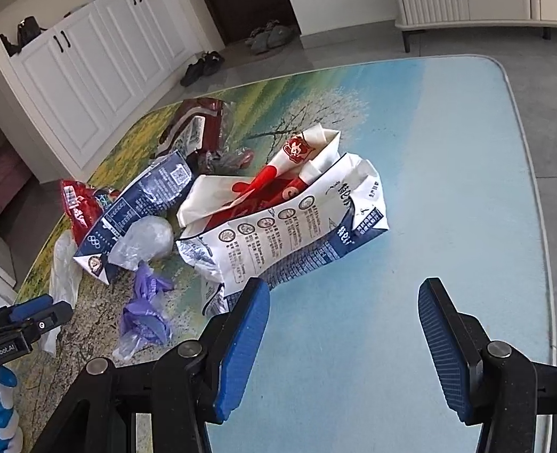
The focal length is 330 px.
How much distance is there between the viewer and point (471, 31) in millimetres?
1203

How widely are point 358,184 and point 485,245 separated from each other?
0.261 feet

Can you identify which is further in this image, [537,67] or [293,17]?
[293,17]

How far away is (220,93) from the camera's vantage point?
17.21 inches

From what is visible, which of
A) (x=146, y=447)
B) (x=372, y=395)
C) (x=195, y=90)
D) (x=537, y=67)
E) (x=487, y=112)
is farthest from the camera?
(x=195, y=90)

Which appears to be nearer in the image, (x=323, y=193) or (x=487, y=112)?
(x=323, y=193)

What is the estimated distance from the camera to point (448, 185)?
7.36 inches

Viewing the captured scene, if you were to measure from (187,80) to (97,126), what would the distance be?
71.7 centimetres

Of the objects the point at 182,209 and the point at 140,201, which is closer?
the point at 182,209

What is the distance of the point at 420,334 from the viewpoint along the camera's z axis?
14.2cm

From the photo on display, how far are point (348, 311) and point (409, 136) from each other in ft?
0.47

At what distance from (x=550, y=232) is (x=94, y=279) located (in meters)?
0.79

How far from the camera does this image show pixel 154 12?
1954 mm

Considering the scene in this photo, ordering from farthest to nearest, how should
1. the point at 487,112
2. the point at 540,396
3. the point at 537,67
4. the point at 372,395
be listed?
the point at 537,67, the point at 487,112, the point at 372,395, the point at 540,396

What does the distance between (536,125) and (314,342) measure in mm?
966

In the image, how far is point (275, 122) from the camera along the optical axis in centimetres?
32.0

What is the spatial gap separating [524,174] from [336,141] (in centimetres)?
12.6

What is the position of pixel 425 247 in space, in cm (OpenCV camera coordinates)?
(8.1, 1.3, 16.9)

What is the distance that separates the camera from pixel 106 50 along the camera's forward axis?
5.560 ft

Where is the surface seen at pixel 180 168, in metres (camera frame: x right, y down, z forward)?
(-0.084, -0.047, 0.270)

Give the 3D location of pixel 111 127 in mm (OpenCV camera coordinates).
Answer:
(-1098, -590, 1854)

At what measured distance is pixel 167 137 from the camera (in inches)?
13.34

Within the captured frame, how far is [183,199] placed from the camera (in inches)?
10.77
